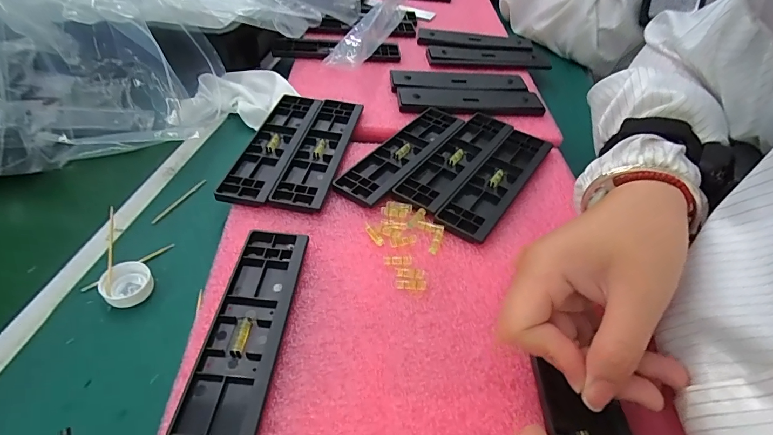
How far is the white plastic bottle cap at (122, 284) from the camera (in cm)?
27.9
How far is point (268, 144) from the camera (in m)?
0.37
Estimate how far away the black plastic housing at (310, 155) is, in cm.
37.1
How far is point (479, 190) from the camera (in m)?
0.35
